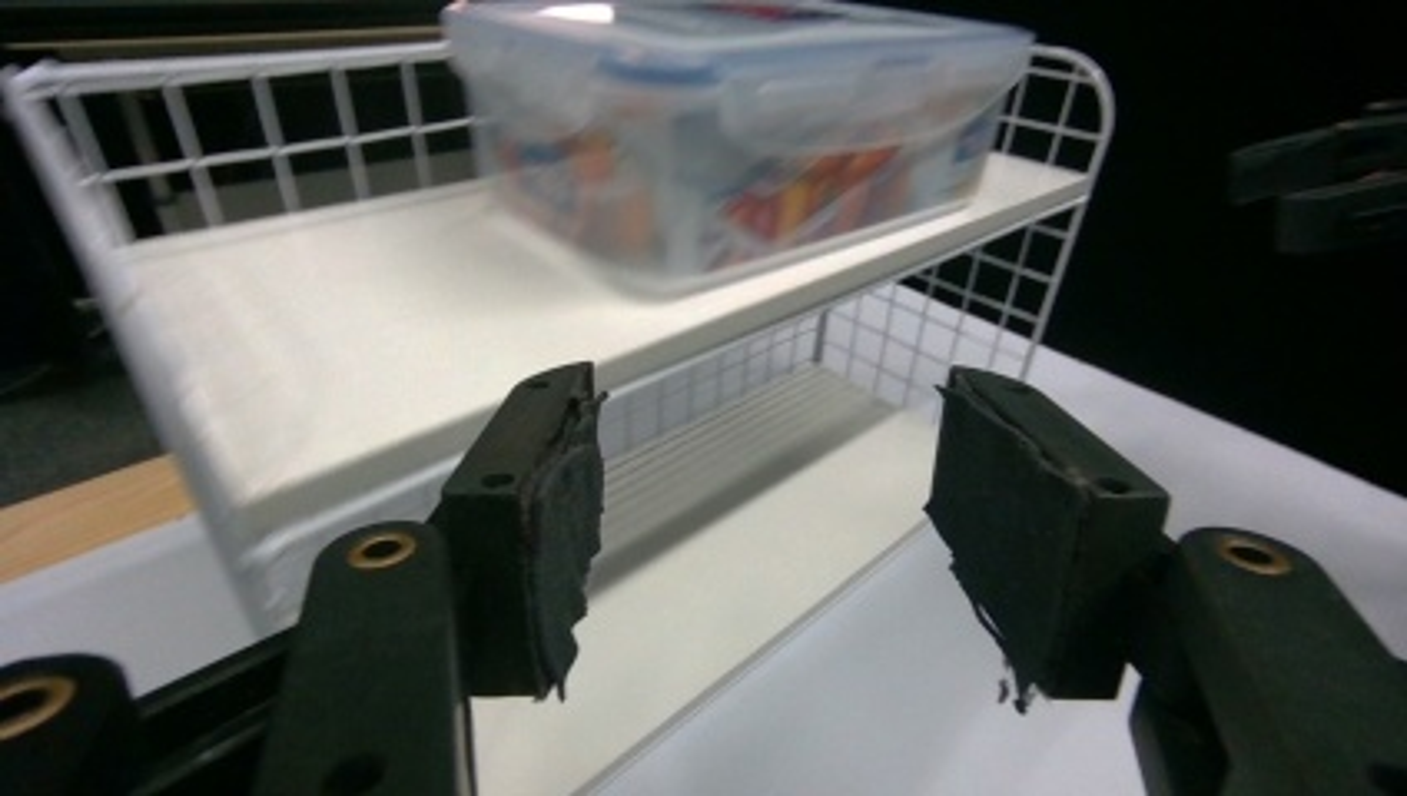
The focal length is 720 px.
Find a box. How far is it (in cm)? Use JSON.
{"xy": [731, 134], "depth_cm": 19.1}
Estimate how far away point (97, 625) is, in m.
0.345
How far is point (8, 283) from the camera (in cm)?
132.4
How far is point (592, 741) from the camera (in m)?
0.297
